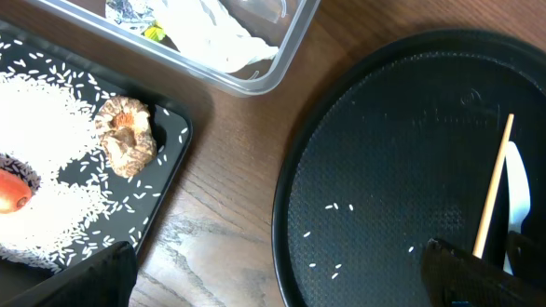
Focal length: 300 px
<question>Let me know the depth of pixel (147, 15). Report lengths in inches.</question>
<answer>9.6 in</answer>
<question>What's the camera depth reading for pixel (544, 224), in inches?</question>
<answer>11.8 in</answer>
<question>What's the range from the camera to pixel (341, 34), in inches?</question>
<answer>11.1 in</answer>
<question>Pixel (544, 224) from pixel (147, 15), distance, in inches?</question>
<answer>16.7 in</answer>
